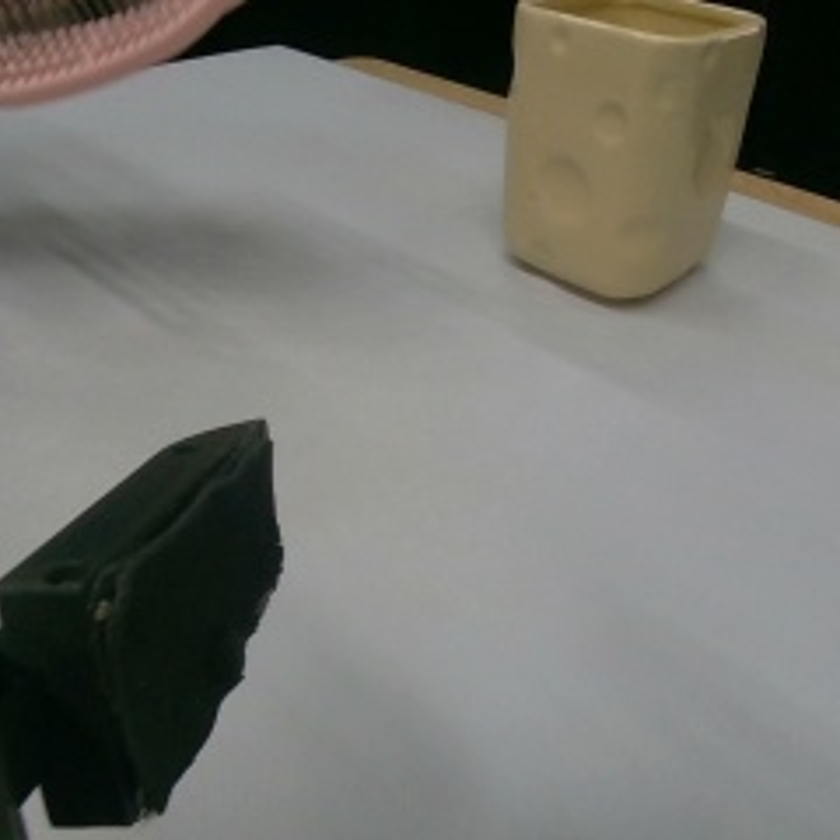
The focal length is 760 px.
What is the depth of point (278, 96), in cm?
53.7
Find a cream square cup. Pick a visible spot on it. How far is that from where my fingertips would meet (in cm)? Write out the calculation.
Where the fingertips would meet: at (577, 463), depth: about 11.2 cm
Cream square cup: at (635, 68), depth: about 27.3 cm
Ahead = object depth - fingertip depth = 27.3 - 11.2 = 16.1 cm
Right of the fingertips: about 3.4 cm
Down from the fingertips: about -13.3 cm
Total distance = sqrt(ahead^2 + right^2 + down^2) = sqrt(16.1^2 + 3.4^2 + (-13.3)^2) = 21.2 cm
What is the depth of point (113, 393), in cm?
26.5
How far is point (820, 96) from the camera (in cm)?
155.5
